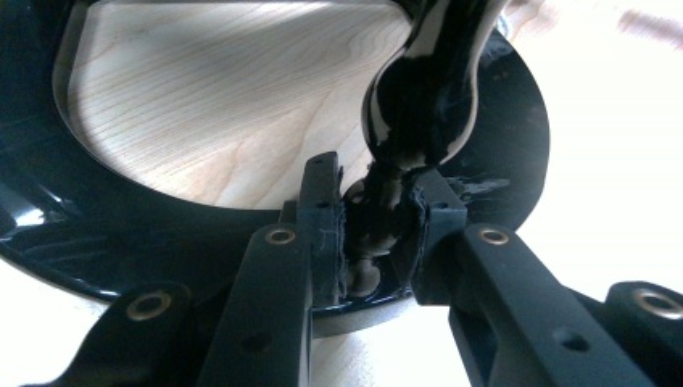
What depth would a depth sensor at the camera report for point 577,153 (mm)? 175 mm.
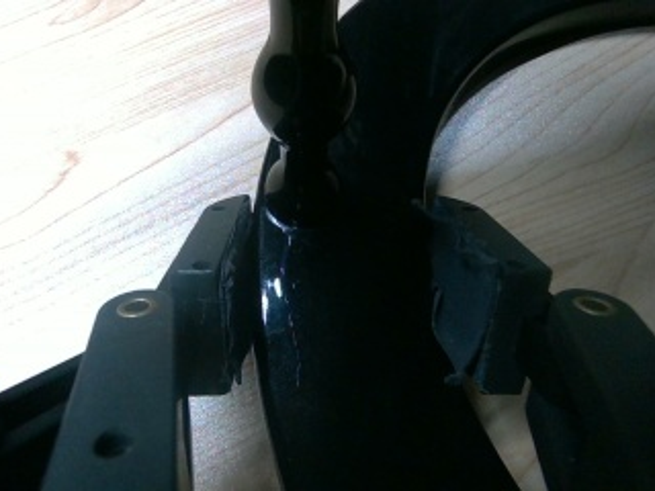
What depth would a depth sensor at the camera report for point 500,109 (mm)? 139 mm.
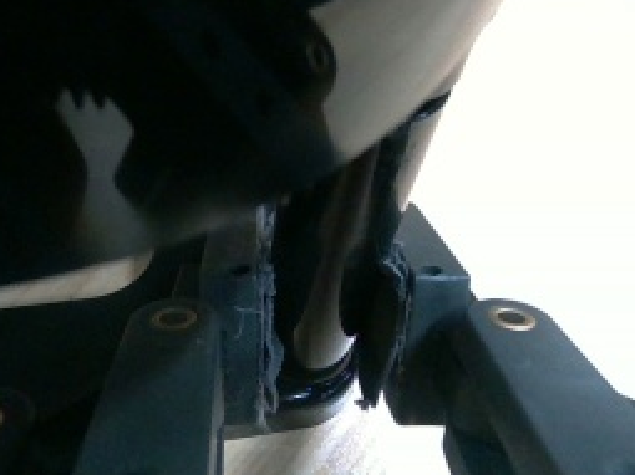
What depth would a depth sensor at the camera report for point 556,409 (mm)? 63 mm.
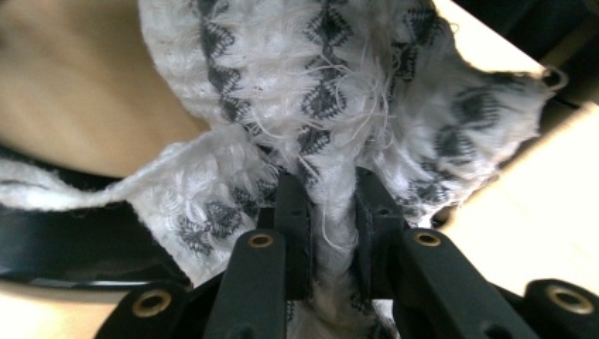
What depth would a depth sensor at the camera report for point 438,36 (mm)? 85 mm.
